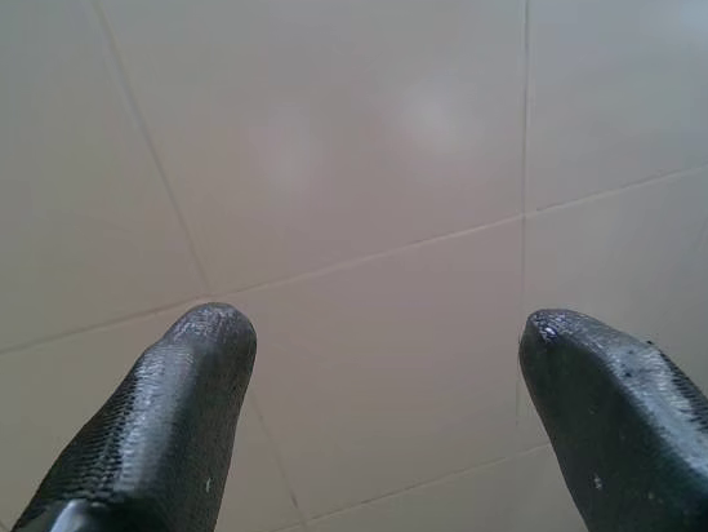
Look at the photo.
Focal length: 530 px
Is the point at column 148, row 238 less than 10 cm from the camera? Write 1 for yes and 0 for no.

0

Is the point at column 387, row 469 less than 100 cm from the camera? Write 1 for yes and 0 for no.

1

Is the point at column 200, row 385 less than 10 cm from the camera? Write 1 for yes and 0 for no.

1

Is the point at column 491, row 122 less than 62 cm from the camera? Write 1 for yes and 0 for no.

1

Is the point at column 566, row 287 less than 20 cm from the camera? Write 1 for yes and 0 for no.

0

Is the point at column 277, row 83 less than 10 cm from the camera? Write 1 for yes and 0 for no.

0

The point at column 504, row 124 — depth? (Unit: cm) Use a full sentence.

In camera coordinates, the point at column 504, row 124 has a depth of 28.4 cm.

